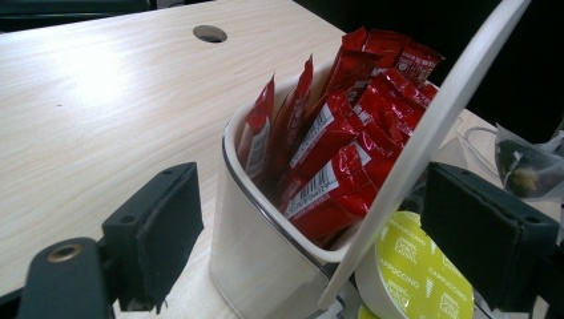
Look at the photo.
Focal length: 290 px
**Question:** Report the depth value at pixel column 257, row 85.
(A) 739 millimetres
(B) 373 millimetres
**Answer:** (B)

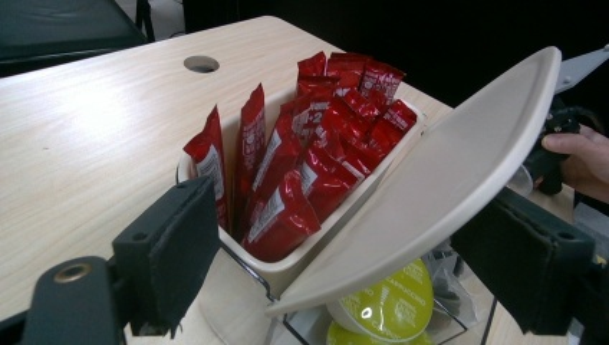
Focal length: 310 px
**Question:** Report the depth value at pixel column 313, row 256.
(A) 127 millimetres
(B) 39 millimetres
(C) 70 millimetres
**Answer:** (A)

